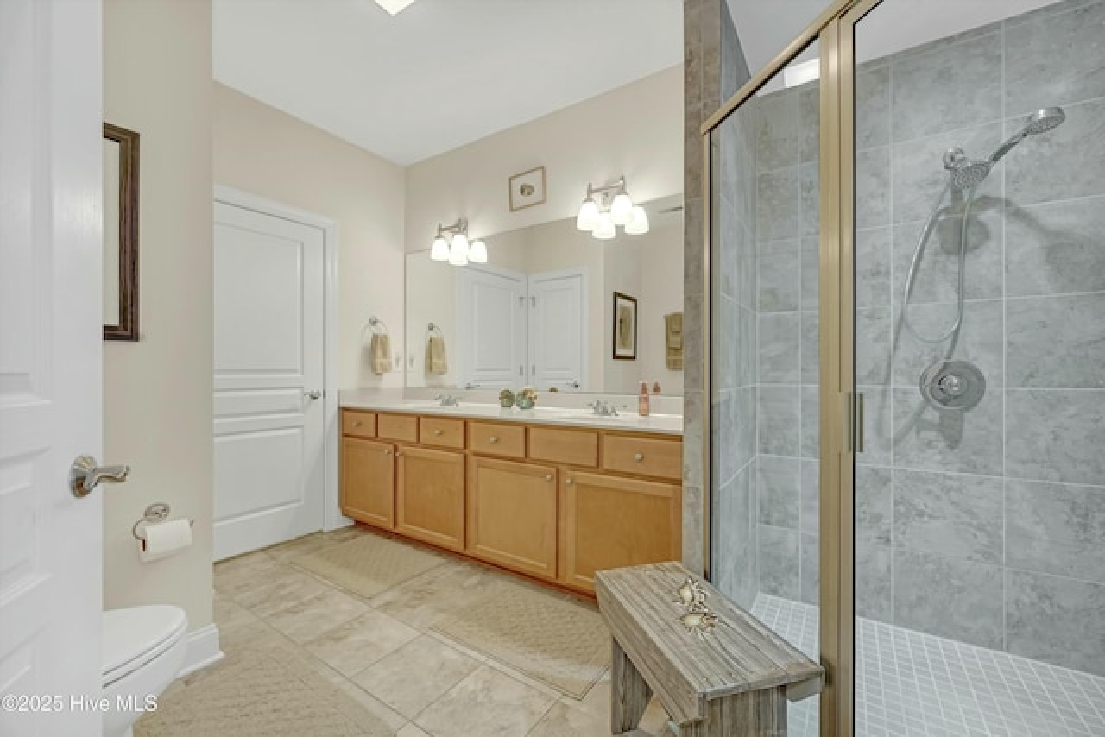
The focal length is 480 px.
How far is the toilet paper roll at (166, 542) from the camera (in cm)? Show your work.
Opposite edges: (141, 545), (192, 532)
Actual span ≈ 17.2 cm
Span in the image = √((192 - 141)² + (545 - 532)²) = 53 px
Depth = focal length · actual span / span in the image = 480 · 17.2 / 53 = 155.8 cm
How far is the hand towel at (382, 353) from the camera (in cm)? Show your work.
Opposite edges: (380, 332), (381, 374)
Actual span ≈ 29.4 cm
Span in the image = √((381 - 380)² + (374 - 332)²) = 42 px
Depth = focal length · actual span / span in the image = 480 · 29.4 / 42 = 336.0 cm
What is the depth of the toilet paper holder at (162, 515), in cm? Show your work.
Opposite edges: (131, 534), (193, 519)
Actual span ≈ 21.1 cm
Span in the image = √((193 - 131)² + (534 - 519)²) = 64 px
Depth = focal length · actual span / span in the image = 480 · 21.1 / 64 = 158.2 cm
